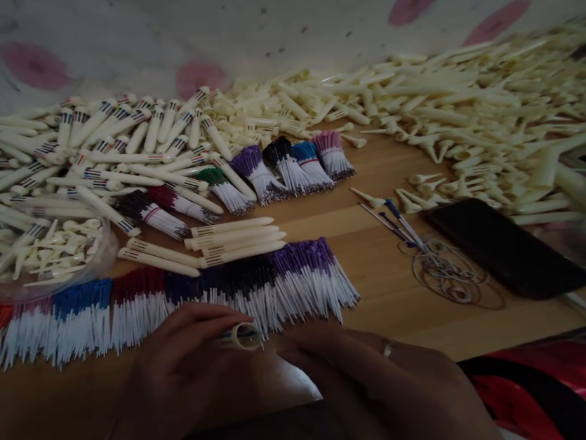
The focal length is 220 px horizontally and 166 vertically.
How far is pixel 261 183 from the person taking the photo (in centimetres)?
32.6

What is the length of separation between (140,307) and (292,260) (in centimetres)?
20.6

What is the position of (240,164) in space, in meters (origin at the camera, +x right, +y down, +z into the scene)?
(-0.077, -0.111, 0.330)

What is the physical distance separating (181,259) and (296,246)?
151 millimetres

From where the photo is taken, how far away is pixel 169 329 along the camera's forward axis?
15.1 cm

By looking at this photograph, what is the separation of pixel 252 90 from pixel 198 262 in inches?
16.11

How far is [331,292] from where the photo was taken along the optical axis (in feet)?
0.97

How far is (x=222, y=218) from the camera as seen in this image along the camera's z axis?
0.32 metres

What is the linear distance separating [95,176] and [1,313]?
267 millimetres

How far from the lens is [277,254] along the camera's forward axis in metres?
0.30

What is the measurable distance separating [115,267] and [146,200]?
0.13m

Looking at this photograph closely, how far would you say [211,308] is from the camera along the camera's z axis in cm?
17.3

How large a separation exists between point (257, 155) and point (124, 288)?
1.015 ft

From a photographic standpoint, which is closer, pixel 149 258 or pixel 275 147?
pixel 149 258

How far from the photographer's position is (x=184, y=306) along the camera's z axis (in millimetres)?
168

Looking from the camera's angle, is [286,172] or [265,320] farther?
[286,172]

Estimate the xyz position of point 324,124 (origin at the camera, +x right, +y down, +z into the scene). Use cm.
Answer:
(5.8, -25.2, 49.0)

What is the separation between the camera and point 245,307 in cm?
26.0

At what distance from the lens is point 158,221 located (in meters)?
0.26

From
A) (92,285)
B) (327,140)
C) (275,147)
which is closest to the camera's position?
(92,285)

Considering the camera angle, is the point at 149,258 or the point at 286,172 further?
the point at 286,172

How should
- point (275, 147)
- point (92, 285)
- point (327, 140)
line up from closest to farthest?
1. point (92, 285)
2. point (275, 147)
3. point (327, 140)

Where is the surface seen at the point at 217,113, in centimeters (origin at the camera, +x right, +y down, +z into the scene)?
(-13.0, -25.6, 37.8)
